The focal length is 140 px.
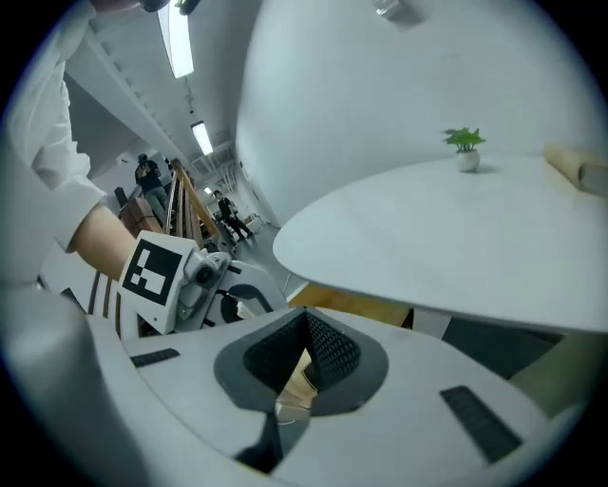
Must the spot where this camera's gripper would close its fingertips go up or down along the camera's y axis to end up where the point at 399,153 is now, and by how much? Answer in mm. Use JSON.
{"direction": "up", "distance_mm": 432}

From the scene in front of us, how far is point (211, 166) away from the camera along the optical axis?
3.76 meters

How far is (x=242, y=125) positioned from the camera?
6.067 ft

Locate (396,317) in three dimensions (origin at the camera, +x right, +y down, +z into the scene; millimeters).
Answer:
(195, 167, 257)

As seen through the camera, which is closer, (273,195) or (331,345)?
(331,345)

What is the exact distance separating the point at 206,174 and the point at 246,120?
12.040 ft

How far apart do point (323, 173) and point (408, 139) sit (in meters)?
0.69

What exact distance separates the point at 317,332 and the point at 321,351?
1.4 centimetres

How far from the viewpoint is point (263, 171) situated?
89.11 inches

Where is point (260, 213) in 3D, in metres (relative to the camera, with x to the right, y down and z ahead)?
(-1.456, -0.839, 4.455)

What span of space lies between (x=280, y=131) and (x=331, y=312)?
1.55 m

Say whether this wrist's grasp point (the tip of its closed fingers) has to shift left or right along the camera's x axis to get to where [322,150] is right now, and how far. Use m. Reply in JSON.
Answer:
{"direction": "right", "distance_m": 0.123}

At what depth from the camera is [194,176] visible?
145.33 inches

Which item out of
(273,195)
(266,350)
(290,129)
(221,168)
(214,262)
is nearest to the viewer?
(266,350)

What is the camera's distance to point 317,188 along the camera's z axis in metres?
1.26

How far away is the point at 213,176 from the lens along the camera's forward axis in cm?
431.7

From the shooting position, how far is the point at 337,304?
36.9 cm

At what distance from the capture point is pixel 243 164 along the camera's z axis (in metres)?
3.21

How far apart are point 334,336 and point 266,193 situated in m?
3.06

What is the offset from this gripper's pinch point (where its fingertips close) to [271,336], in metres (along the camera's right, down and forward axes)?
(-0.013, 0.001, -0.036)

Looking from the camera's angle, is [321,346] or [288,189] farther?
[288,189]

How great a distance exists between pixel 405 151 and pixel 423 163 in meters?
0.10

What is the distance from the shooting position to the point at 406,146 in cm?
46.8

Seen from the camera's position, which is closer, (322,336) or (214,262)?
(322,336)

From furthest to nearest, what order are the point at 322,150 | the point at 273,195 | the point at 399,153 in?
the point at 273,195
the point at 322,150
the point at 399,153

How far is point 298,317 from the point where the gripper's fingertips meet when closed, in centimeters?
1.2

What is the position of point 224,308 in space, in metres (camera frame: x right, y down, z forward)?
(-0.092, 0.078, 0.140)
